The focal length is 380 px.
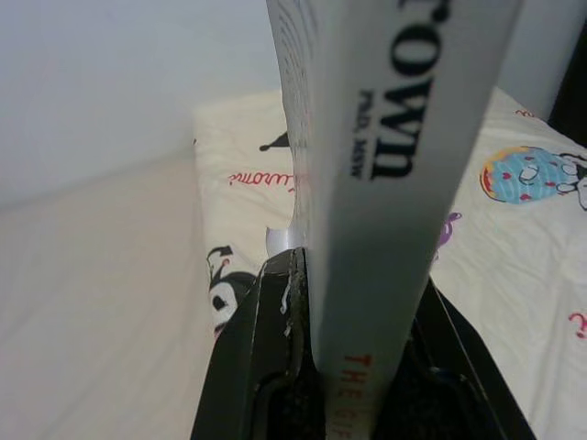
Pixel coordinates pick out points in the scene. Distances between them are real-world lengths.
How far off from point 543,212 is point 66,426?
2.121 feet

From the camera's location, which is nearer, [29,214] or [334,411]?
[334,411]

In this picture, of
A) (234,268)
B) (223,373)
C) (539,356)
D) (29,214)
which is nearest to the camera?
(223,373)

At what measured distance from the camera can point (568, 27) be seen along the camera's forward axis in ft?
3.036

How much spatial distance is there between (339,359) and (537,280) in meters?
0.455

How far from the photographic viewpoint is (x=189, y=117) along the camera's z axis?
2.593ft

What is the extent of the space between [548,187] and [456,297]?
0.240 metres

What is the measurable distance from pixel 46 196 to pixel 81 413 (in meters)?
0.528

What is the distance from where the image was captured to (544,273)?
43.1 cm

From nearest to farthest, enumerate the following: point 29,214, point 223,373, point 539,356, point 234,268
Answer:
point 223,373, point 539,356, point 234,268, point 29,214

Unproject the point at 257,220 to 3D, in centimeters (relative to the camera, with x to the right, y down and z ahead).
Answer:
(-5.8, 0.1, 56.6)

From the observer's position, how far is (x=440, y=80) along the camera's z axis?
0.043 metres

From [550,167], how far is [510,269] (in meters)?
0.214

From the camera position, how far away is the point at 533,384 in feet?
1.133

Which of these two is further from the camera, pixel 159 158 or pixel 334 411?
pixel 159 158

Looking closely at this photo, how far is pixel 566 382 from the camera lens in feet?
1.129

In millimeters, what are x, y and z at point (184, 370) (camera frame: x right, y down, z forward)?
(-135, 184, 456)

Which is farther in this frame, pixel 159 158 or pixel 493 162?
pixel 159 158

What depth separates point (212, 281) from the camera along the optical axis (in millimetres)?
505

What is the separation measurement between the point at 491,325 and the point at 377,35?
0.424 m

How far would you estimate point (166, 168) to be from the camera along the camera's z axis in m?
0.787

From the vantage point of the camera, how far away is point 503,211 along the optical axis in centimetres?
50.8

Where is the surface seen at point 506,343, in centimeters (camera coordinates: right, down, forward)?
(21.3, 12.5, 37.7)
